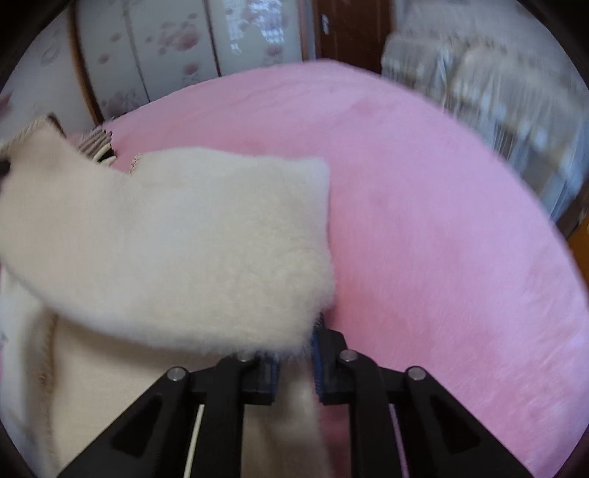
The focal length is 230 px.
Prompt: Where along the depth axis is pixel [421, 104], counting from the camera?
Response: Relative to the camera, pixel [421, 104] sits at a depth of 34.5 cm.

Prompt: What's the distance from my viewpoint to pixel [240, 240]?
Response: Pixel [240, 240] sits 14.1 cm from the camera.

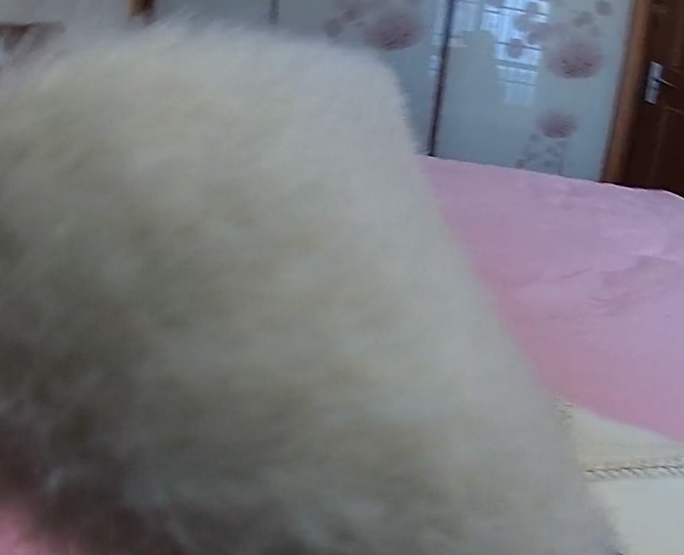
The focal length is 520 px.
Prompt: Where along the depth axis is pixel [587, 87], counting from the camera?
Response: Relative to the camera, pixel [587, 87] sits at a depth of 190.0 cm.

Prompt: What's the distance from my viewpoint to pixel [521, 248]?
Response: Pixel [521, 248] sits 81.9 cm from the camera.

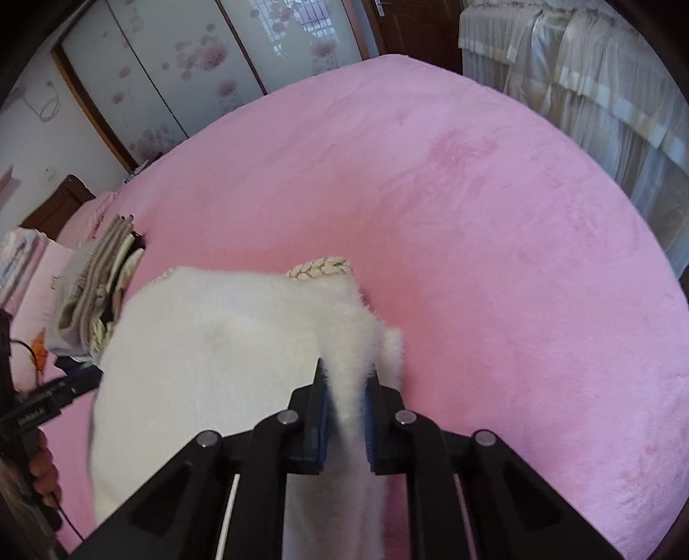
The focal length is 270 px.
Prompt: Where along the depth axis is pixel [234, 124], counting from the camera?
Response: Relative to the camera, pixel [234, 124] sits at a depth of 69.2 cm.

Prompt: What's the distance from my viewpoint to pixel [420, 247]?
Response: Pixel [420, 247] sits 20.4 cm from the camera.

